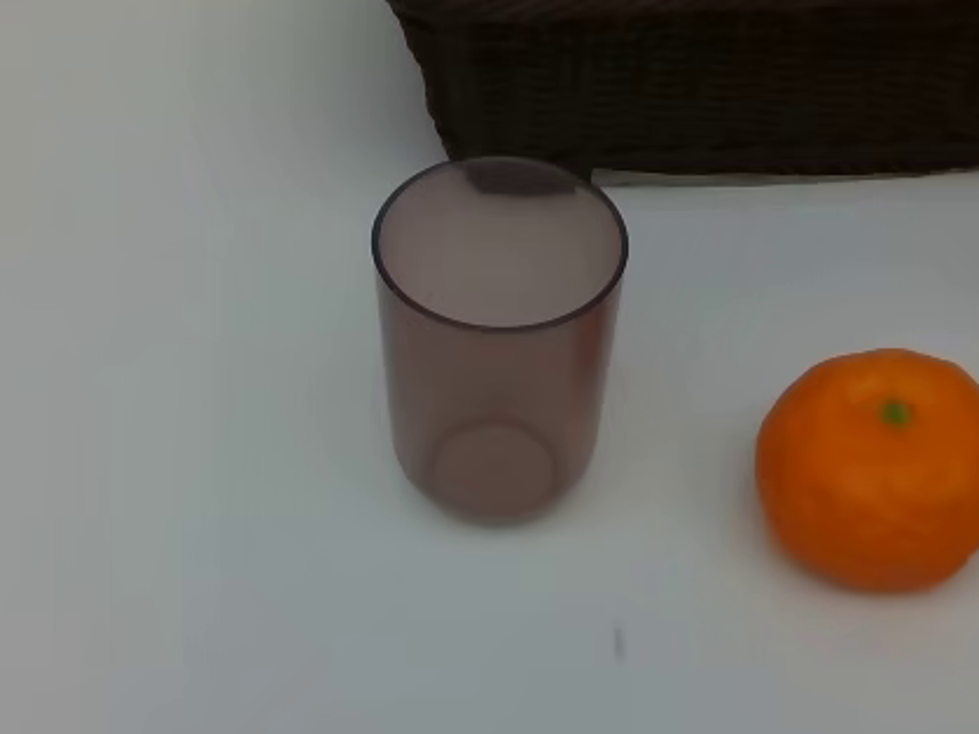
- how long is the cup at 496,340 actually, not in the image
- approximately 11.2 centimetres
- width check, the cup at 496,340 vs 15 centimetres: is it wider
- no
